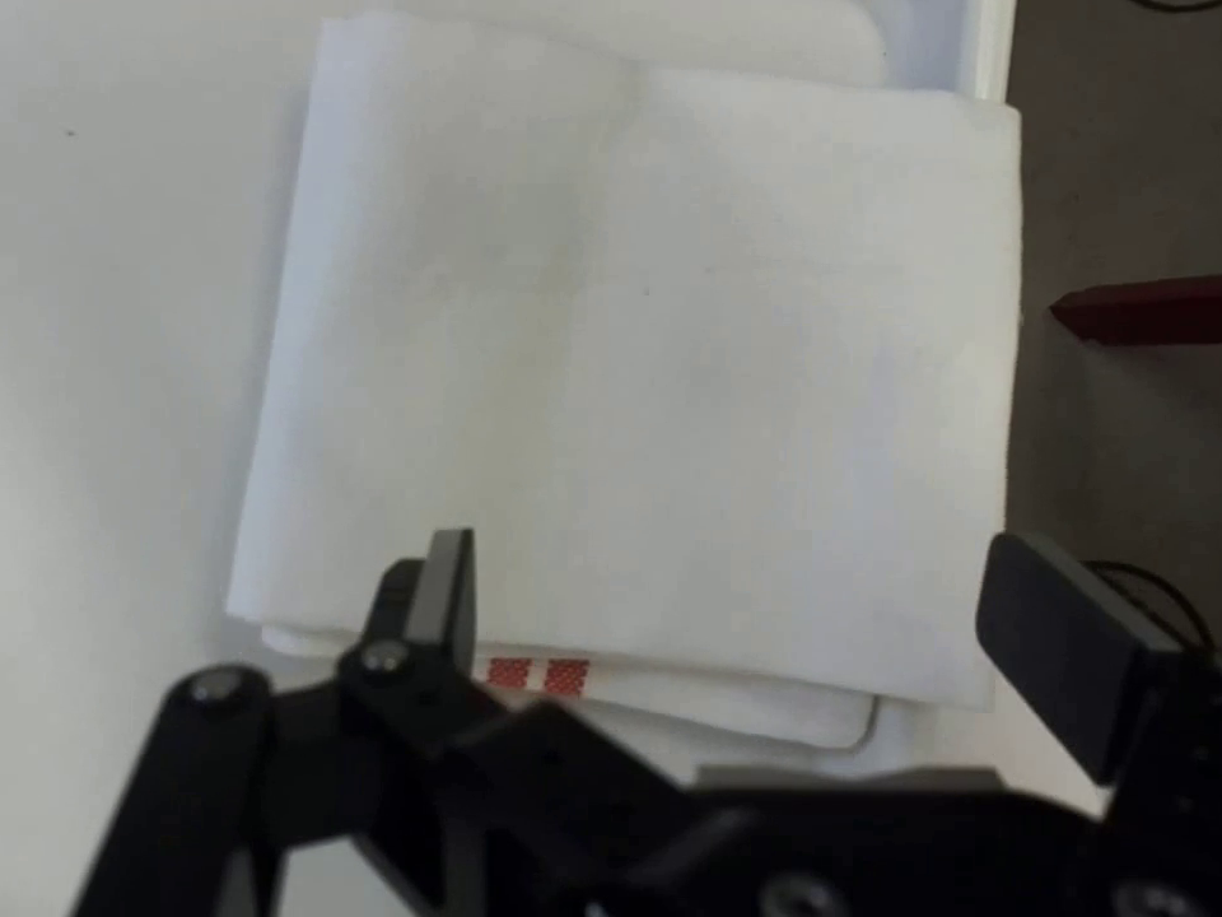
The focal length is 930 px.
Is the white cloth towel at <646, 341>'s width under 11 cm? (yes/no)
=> no
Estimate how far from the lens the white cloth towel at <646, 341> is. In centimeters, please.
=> approximately 22.5 cm
